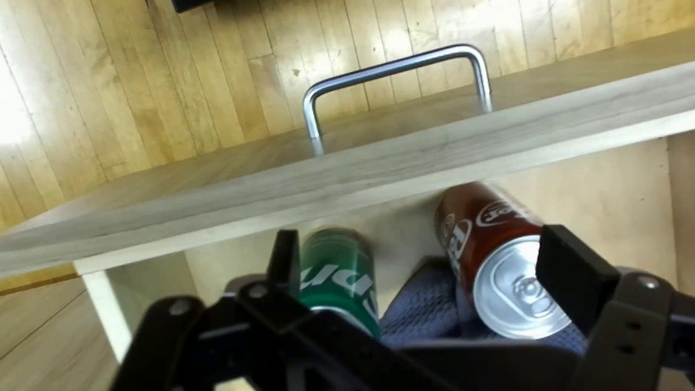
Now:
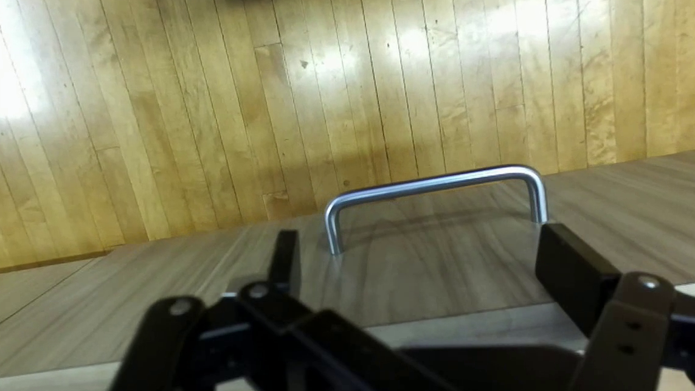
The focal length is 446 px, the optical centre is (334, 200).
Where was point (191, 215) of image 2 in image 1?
hidden
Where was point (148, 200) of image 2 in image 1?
hidden
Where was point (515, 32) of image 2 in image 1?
[492, 28]
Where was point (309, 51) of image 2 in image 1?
[300, 60]
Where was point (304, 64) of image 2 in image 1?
[296, 72]
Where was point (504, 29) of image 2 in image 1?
[481, 26]
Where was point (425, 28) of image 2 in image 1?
[407, 31]
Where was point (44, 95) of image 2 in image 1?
[51, 119]
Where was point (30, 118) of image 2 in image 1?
[39, 141]
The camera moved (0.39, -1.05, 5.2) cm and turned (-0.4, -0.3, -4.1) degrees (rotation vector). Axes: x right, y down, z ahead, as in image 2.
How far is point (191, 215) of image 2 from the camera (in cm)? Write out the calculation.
Match in image 1: hidden, so can't triangulate
Depth ≈ 101.7 cm
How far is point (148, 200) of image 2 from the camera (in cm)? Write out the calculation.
Match in image 1: hidden, so can't triangulate
Depth ≈ 102.3 cm
